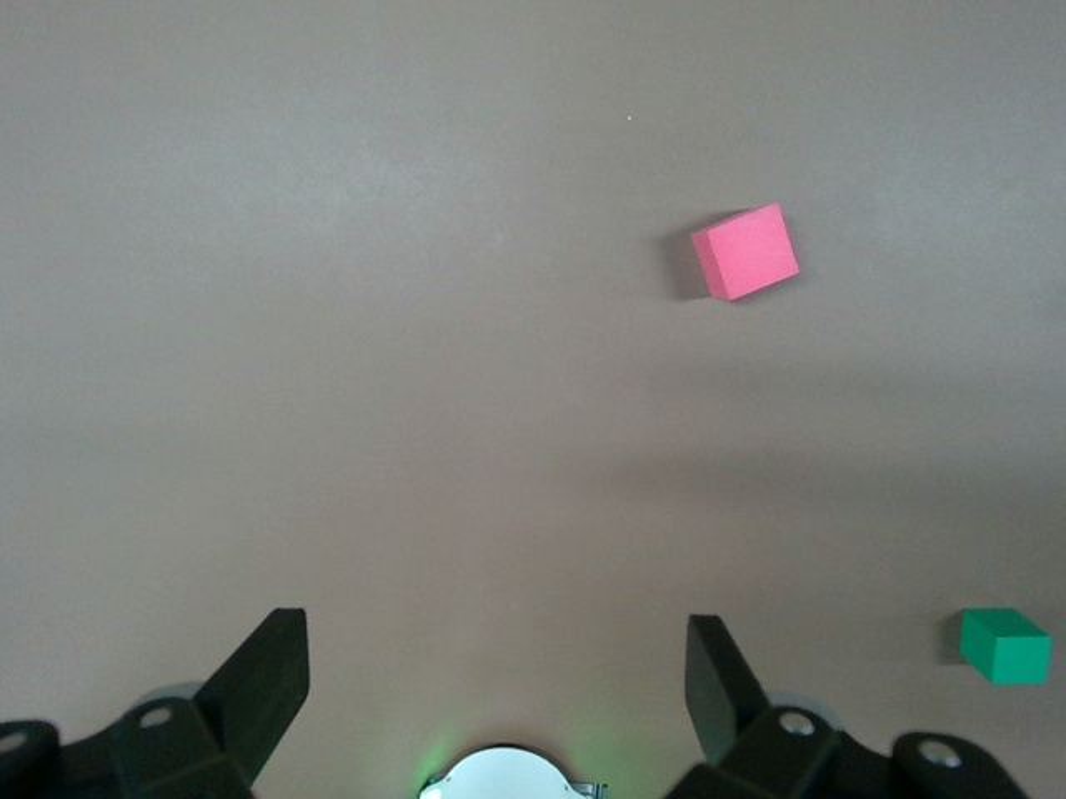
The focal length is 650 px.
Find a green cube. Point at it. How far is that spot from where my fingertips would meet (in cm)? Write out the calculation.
Where the fingertips would meet: pixel (497, 650), depth ≈ 16.4 cm
Green cube: pixel (1001, 641), depth ≈ 59.7 cm
Ahead = object depth − fingertip depth = 59.7 − 16.4 = 43.3 cm
Right of the fingertips ≈ 44.3 cm
Down from the fingertips ≈ 15.7 cm
Total distance = √(ahead² + right² + down²) = √(43.3² + 44.3² + 15.7²) = 63.9 cm
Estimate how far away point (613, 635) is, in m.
0.66
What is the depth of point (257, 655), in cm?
12.5
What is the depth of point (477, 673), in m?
0.68
